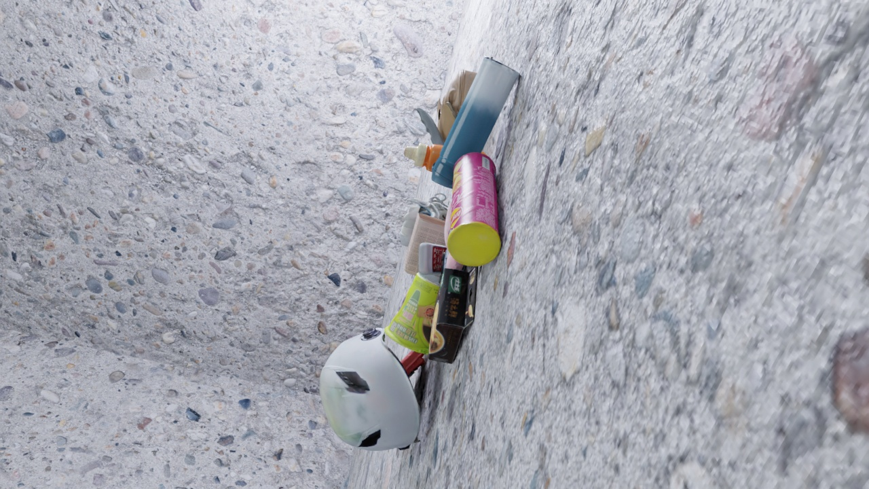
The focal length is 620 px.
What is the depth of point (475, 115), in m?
0.988
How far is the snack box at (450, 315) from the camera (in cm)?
98.1
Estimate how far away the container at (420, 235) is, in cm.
122.5
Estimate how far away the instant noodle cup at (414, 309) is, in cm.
111.2
